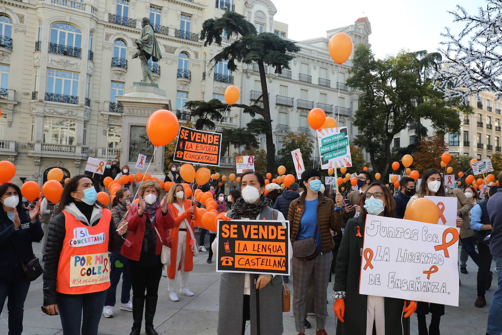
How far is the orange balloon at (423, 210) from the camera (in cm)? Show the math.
Edge pixels: (405, 210), (439, 216)
Real span ≈ 30.2 cm
Span in the image = √((439 − 405)² + (216 − 210)²) = 35 px
Focal length ≈ 370 px
Distance = focal length × real span ÷ span in the image = 370 × 30.2 ÷ 35 = 319.3 cm
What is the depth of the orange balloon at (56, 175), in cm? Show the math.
Edge pixels: (46, 174), (63, 174)
Real span ≈ 31.3 cm
Span in the image = 63 − 46 = 17 px
Distance = focal length × real span ÷ span in the image = 370 × 31.3 ÷ 17 = 681.2 cm
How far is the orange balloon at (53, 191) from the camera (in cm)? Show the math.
Edge pixels: (53, 179), (53, 203)
Real span ≈ 30.2 cm
Span in the image = 203 − 179 = 24 px
Distance = focal length × real span ÷ span in the image = 370 × 30.2 ÷ 24 = 465.6 cm
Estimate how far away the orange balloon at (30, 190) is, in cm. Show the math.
Edge pixels: (30, 180), (30, 201)
Real span ≈ 27.6 cm
Span in the image = 201 − 180 = 21 px
Distance = focal length × real span ÷ span in the image = 370 × 27.6 ÷ 21 = 486.3 cm
